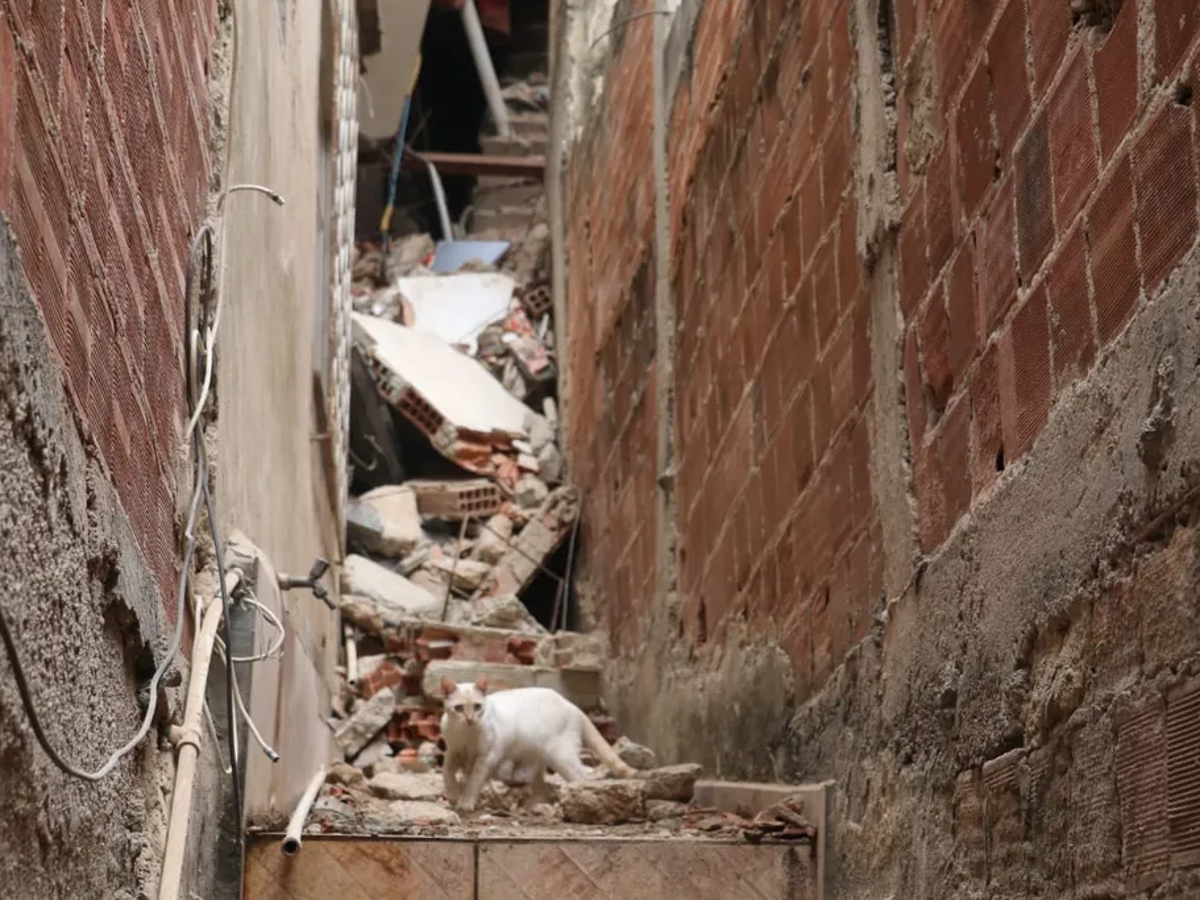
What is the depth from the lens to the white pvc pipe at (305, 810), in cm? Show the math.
Opposite edges: (321, 766), (287, 855)
True size across the view ≈ 20.1 cm
Size in pixels = √((321 − 287)² + (855 − 766)²) = 95 px
Focal length ≈ 1580 px
Depth = focal length × true size ÷ size in pixels = 1580 × 20.1 ÷ 95 = 334.3 cm
